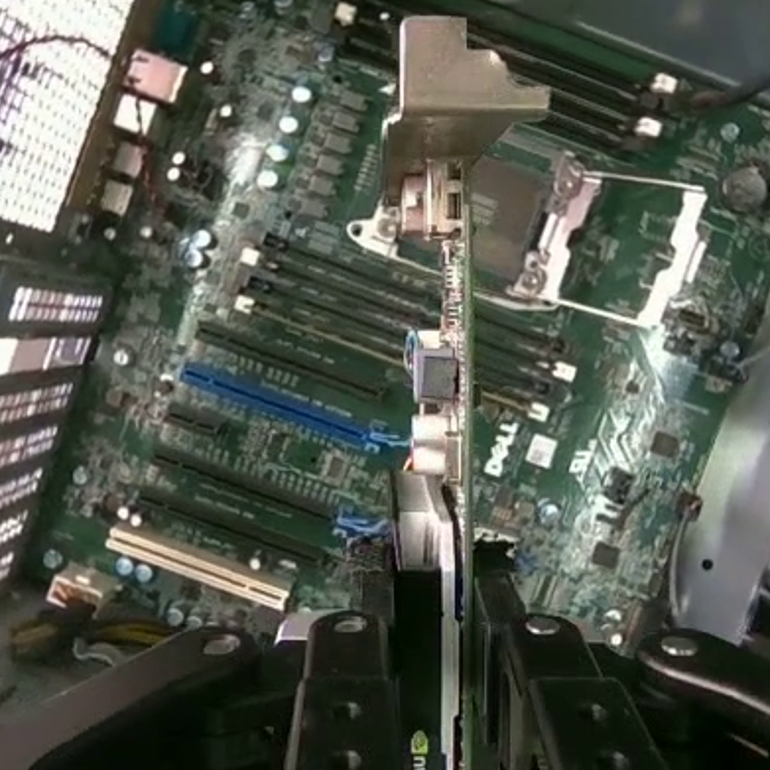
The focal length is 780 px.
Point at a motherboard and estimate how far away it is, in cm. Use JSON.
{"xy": [237, 446], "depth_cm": 35.9}
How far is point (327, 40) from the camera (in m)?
0.355
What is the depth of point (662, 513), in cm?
35.9
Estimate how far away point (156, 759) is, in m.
0.088
